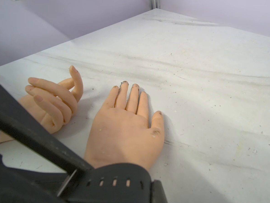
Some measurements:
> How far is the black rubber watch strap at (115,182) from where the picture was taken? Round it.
Looks like 3 in.
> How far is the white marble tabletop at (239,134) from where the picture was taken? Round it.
Looks like 8 in.
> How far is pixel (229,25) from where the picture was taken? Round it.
Looks like 17 in.
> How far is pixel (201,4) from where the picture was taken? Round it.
Looks like 20 in.
